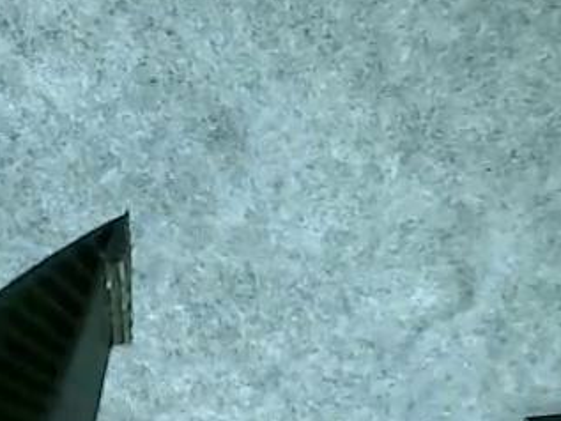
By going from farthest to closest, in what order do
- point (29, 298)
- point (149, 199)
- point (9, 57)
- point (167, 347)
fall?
point (167, 347) → point (149, 199) → point (9, 57) → point (29, 298)

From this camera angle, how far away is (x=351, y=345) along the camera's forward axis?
21.9cm

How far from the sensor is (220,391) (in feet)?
0.716

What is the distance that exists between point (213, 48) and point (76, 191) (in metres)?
0.047

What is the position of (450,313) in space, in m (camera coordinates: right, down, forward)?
(0.044, 0.026, 0.220)

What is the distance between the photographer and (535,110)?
0.643 feet

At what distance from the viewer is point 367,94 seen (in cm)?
18.6

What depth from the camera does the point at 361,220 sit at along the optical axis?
20.1 cm

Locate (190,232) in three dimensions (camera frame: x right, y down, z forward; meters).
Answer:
(-0.022, 0.005, 0.194)

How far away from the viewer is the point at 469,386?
9.15 inches

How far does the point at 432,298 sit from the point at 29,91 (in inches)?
4.55

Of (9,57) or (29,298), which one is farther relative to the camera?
(9,57)

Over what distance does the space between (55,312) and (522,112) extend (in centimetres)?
12.9

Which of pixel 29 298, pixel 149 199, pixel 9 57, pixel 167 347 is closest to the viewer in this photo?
pixel 29 298

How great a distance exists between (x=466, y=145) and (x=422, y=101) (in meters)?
0.017

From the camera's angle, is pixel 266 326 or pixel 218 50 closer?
pixel 218 50

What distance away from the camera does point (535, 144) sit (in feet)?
0.658

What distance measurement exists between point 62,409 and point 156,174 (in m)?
0.096

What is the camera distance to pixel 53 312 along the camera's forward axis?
0.353 feet

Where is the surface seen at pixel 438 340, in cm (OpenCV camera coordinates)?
(4.1, 3.4, 22.3)

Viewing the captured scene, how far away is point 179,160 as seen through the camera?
0.604 ft

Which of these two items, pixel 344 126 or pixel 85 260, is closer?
pixel 85 260

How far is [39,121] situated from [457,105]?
96mm
